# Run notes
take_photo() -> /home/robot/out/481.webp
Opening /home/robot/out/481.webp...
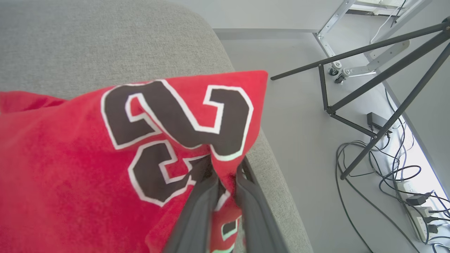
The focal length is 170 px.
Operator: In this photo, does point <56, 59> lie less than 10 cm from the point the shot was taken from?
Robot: Nope.
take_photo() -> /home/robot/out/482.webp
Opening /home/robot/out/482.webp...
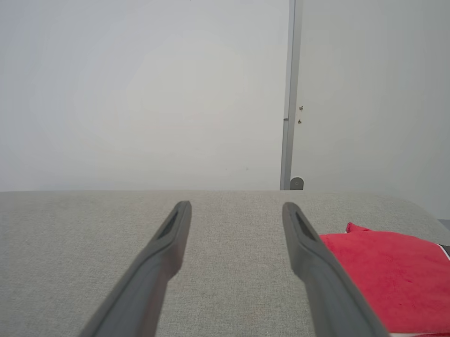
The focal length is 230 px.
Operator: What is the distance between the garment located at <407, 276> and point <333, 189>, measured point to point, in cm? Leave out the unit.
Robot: 58.5
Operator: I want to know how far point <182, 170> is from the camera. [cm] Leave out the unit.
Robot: 72.0
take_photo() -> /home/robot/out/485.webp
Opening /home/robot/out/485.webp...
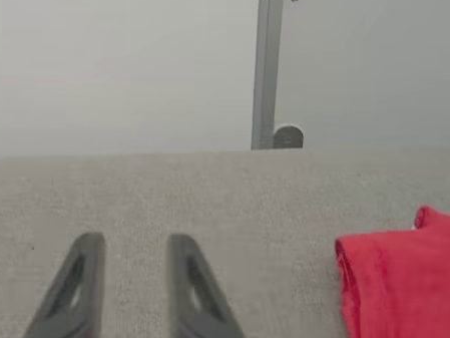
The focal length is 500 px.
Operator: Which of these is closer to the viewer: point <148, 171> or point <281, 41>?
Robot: point <148, 171>
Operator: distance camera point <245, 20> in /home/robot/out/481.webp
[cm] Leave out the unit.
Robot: 71.3
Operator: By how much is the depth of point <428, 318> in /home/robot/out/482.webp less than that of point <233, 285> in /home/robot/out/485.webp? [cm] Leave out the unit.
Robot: 10.3
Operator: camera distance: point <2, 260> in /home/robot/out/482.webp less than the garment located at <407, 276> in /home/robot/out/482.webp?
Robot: Nope.
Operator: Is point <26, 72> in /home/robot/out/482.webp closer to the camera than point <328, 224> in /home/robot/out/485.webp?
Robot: Nope.
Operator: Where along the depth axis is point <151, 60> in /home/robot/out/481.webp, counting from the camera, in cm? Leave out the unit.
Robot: 21.9
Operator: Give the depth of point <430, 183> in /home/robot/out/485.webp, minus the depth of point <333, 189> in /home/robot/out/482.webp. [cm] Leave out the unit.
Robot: -35.9
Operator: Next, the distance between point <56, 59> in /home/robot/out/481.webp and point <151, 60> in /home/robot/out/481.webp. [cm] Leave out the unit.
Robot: 9.9
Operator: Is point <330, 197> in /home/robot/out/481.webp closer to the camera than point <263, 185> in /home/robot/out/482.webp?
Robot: Yep.
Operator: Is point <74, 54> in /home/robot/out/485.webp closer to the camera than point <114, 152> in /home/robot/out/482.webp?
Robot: Yep.
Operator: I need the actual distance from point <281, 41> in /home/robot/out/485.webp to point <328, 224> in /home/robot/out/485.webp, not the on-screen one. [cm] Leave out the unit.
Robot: 42.7
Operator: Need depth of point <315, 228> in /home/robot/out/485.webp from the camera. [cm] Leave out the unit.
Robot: 35.9
